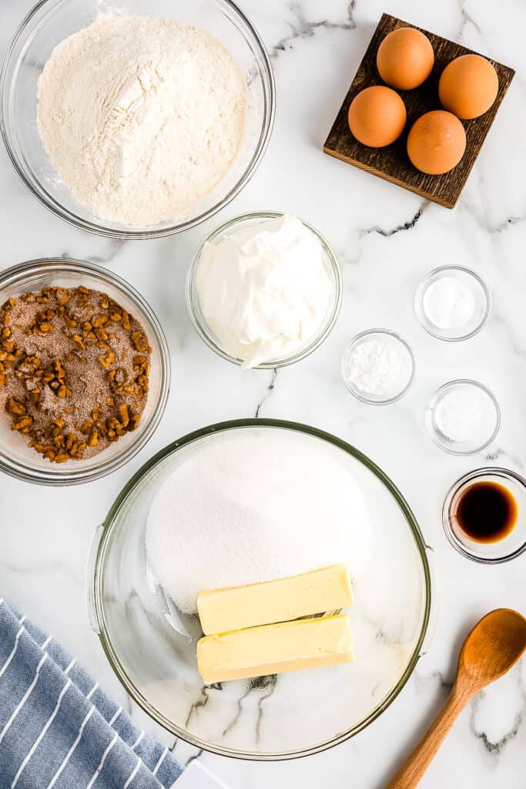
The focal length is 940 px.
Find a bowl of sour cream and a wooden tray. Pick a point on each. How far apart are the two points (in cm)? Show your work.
Bowl of sour cream: pixel (263, 290), depth ≈ 68.6 cm
Wooden tray: pixel (415, 108), depth ≈ 74.2 cm
Offset across the image ≈ 19.2 cm
Depth offset = 74.2 − 68.6 = 5.6 cm
Straight-line distance = √(offset across the image² + depth offset²) = √(19.2² + 5.6²) = 20.0 cm
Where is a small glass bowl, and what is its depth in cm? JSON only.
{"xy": [202, 320], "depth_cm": 73.7}
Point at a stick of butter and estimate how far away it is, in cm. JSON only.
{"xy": [274, 600], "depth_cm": 68.1}
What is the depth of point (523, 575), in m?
0.77
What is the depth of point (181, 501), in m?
0.69
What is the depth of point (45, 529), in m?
0.76
